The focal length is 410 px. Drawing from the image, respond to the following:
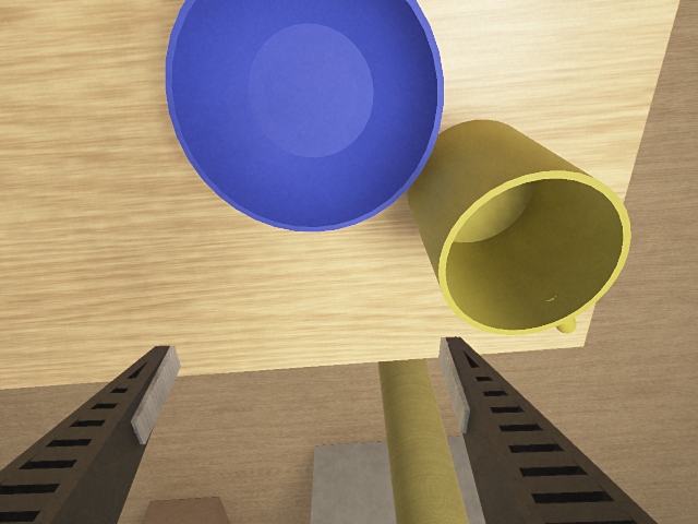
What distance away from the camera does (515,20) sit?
21.1 cm

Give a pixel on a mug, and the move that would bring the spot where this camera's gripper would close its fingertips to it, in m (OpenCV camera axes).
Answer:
(517, 234), offset (0.114, -0.041, 0.144)

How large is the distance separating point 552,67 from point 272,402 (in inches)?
58.95

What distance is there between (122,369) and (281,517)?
1942 mm

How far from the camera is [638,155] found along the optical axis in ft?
3.561

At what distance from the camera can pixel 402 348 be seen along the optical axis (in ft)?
1.055

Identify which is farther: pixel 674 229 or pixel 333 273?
pixel 674 229

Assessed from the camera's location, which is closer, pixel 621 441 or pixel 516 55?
pixel 516 55

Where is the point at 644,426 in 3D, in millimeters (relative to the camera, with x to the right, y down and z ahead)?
(1174, 653, 1644)

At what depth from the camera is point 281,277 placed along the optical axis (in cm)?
28.6

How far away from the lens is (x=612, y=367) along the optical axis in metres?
1.475

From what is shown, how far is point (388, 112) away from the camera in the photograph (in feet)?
0.726

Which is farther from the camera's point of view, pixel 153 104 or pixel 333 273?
pixel 333 273

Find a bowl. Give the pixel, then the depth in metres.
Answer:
(305, 105), 0.225 metres

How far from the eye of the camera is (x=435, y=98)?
19.1cm

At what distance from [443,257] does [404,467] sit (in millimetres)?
473

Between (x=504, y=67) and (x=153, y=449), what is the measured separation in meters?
1.870

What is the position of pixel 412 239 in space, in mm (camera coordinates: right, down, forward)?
(42, -15, 273)

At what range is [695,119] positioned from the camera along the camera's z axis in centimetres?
104.2
